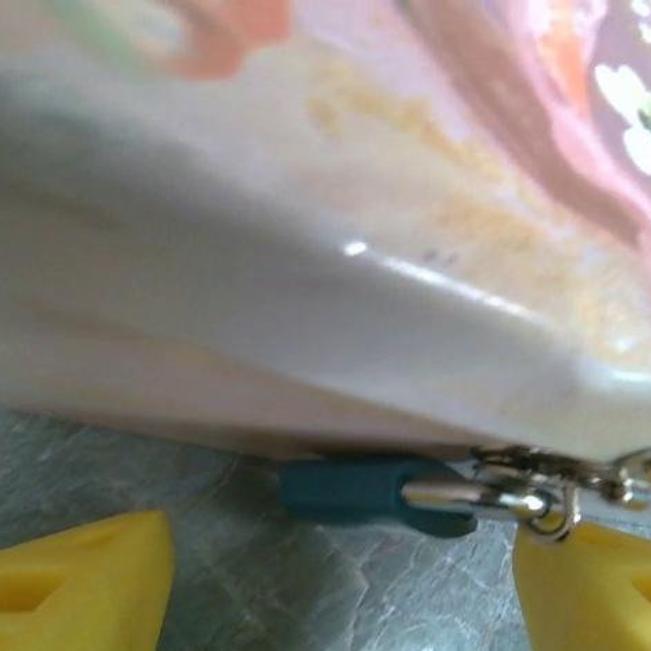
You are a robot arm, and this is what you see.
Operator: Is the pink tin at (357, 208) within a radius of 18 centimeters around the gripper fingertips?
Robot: Yes.
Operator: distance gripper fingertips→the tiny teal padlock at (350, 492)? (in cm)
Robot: 1.7 centimeters.
